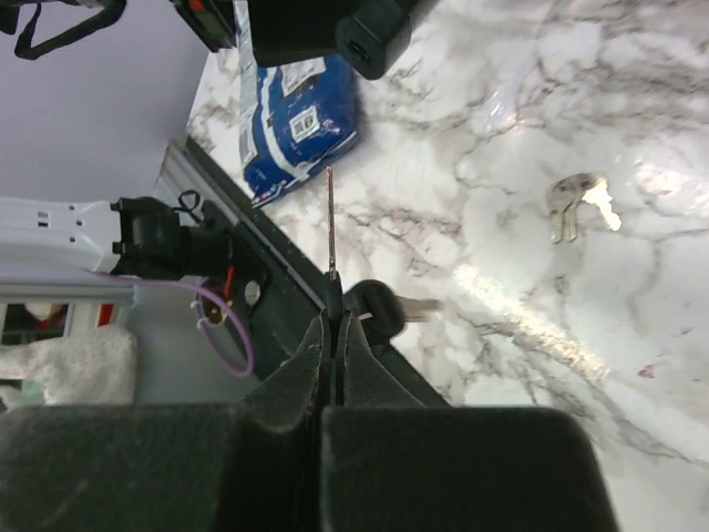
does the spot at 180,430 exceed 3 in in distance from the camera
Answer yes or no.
No.
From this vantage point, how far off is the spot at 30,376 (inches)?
25.5 in.
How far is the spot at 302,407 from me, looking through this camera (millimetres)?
75 mm.
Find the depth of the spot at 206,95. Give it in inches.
25.8 in.
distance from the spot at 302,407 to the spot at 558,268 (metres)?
0.253 m.
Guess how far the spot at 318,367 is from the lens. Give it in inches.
3.9 in.
